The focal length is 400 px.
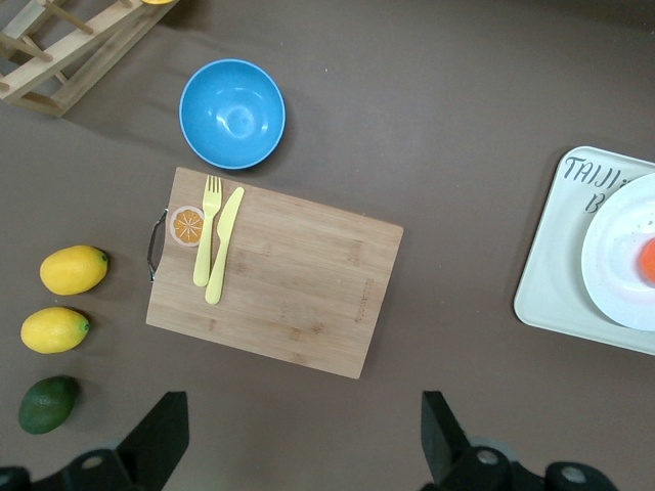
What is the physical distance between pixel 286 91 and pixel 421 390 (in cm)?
48.1

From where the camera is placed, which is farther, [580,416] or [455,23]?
[580,416]

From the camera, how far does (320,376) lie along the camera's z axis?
0.604 metres

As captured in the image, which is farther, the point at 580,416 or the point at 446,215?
the point at 580,416

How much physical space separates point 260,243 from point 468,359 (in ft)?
1.165

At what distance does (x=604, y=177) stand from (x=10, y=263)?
86.7 cm

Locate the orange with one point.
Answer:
(649, 262)

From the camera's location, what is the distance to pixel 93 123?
553mm

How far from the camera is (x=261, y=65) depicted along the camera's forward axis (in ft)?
1.771

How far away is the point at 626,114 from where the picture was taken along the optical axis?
1.783ft

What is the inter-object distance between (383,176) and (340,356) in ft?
0.885

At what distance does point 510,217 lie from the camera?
0.566 meters

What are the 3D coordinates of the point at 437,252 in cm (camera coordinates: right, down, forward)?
(15.5, 0.3, 57.5)

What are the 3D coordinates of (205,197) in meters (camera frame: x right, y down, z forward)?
(-0.174, -0.072, 0.551)

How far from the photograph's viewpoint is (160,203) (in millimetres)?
568

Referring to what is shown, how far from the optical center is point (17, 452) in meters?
0.627

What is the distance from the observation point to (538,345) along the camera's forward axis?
593 mm

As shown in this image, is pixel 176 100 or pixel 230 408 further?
pixel 230 408
